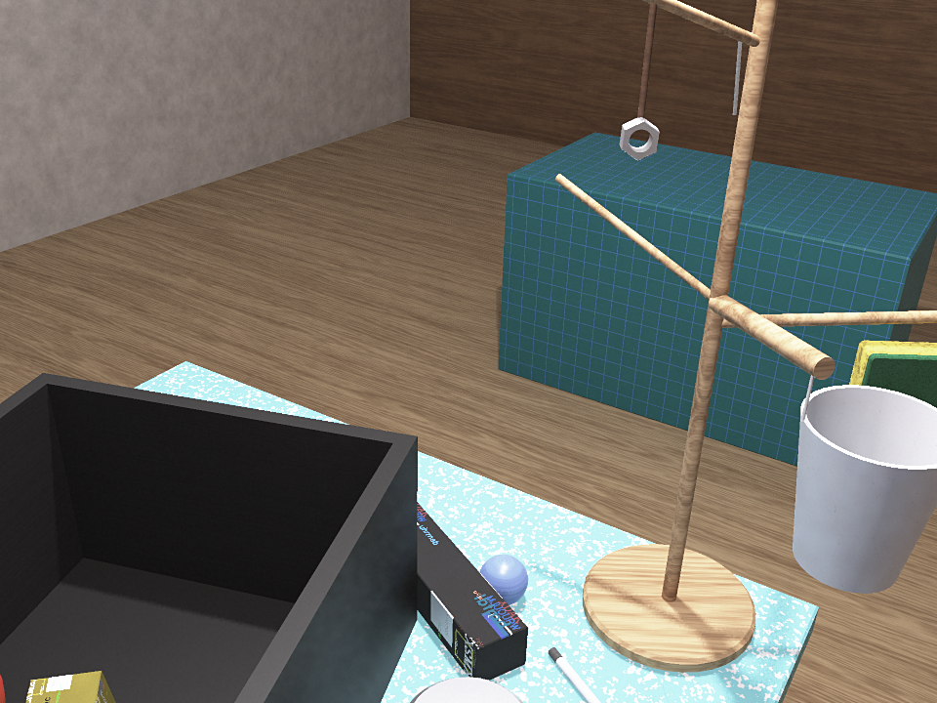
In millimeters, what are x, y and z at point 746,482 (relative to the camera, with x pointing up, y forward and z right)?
(-281, 2015, 594)

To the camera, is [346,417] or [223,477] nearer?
[223,477]

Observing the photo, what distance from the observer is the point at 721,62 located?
12.389 ft

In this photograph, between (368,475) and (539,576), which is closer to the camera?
(368,475)

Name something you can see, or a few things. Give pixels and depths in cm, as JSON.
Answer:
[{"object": "box", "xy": [466, 607], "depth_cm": 69.5}, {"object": "ball", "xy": [506, 576], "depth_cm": 73.0}]

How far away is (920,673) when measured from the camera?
5.093ft

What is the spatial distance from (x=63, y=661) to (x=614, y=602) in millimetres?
413

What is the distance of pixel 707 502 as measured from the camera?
1.950 metres

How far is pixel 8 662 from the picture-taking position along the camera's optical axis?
68.2 cm

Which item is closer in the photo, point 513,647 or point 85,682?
point 85,682

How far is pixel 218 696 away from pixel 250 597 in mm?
100

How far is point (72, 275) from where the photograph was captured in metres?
2.879

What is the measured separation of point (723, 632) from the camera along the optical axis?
713 millimetres

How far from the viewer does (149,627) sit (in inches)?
28.20

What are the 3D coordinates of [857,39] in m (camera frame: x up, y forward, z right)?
(1.151, 3.477, 1.436)

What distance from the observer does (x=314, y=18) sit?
3948 mm

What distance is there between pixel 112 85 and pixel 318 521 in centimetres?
293.4

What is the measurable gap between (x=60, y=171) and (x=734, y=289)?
2.283m
